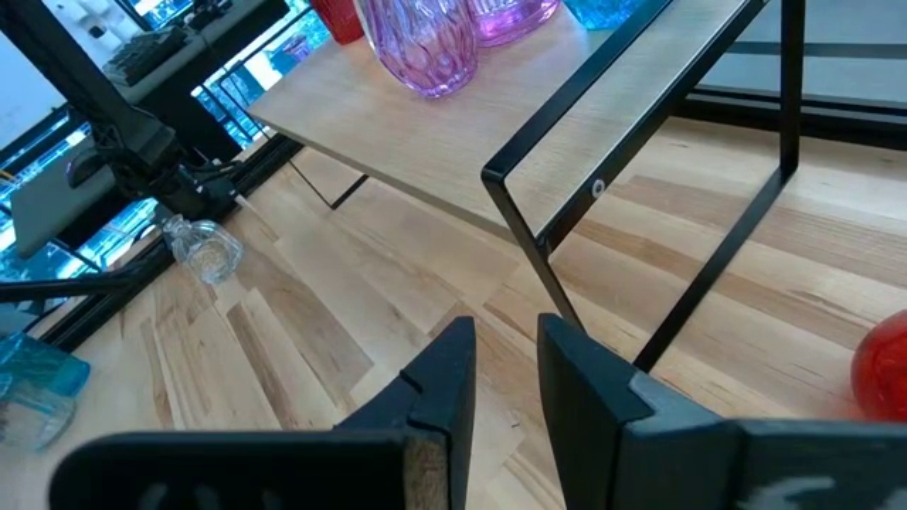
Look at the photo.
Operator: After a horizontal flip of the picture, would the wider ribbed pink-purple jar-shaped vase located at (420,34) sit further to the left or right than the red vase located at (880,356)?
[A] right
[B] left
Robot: [A]
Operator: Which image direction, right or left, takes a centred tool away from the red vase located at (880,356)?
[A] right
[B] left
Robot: [B]
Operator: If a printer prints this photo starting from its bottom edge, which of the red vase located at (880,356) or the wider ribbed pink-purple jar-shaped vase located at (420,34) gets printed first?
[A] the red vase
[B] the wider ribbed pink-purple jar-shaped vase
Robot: [A]
